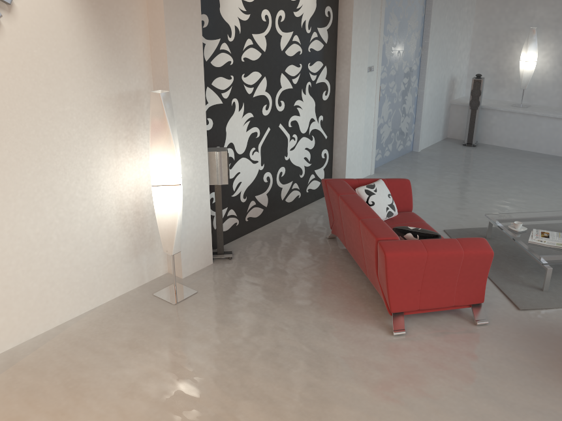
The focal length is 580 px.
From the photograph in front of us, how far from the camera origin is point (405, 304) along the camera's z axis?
456cm

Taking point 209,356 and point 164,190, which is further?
point 164,190

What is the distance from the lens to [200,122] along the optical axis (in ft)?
16.7

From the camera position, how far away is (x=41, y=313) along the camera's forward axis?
450cm

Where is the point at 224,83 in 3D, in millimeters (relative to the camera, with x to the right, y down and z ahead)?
(-538, -1204, 5500)

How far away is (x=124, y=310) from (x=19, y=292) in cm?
87

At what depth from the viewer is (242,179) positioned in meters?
6.04

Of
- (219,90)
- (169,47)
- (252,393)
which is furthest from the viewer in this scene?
(219,90)

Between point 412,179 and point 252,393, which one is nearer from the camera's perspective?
point 252,393

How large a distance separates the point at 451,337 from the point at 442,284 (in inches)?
16.4

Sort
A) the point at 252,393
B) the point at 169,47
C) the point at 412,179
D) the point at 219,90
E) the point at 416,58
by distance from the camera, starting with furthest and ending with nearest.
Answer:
the point at 416,58
the point at 412,179
the point at 219,90
the point at 169,47
the point at 252,393

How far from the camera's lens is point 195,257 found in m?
5.45

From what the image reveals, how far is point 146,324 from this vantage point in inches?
184

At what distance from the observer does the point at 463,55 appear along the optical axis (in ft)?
32.7

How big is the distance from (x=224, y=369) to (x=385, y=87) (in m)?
5.34

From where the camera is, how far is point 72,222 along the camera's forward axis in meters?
4.53

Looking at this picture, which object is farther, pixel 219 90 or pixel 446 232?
pixel 446 232

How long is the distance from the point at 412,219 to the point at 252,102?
1.99m

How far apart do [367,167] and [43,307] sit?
4.94 meters

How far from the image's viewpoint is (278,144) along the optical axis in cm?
639

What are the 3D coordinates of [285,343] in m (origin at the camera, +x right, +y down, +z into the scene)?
(0.04, 1.02, 4.42)

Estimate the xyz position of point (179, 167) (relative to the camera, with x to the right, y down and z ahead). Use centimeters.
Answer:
(-81, -34, 460)

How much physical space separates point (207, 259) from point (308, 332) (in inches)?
57.8
